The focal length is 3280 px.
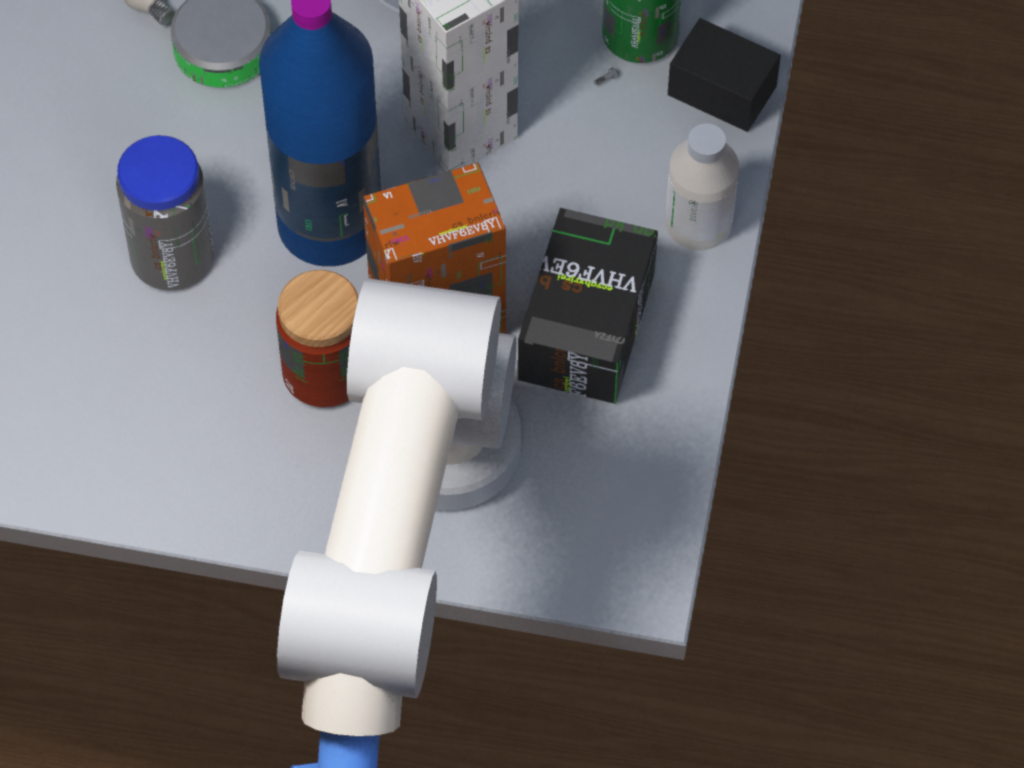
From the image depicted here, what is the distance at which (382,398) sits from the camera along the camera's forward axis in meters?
2.295

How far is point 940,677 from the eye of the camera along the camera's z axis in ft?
11.082

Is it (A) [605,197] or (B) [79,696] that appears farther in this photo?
(B) [79,696]

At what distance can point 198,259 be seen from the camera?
2671 millimetres

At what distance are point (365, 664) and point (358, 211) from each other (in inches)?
21.11

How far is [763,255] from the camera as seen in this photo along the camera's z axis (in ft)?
11.894

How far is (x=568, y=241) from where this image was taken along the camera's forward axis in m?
2.643

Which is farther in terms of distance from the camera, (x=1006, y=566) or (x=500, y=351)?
(x=1006, y=566)

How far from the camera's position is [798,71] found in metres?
3.745

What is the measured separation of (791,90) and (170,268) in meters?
1.248

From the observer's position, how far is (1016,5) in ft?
12.439

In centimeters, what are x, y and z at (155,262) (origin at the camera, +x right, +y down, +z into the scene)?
(-28.8, -9.8, 265.6)

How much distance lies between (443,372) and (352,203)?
37.7 centimetres

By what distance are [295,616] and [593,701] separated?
116.9 centimetres

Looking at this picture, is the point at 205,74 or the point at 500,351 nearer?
the point at 500,351

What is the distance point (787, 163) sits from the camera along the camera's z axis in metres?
3.684

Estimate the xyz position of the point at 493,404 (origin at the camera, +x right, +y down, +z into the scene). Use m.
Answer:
(-0.014, 0.016, 2.490)
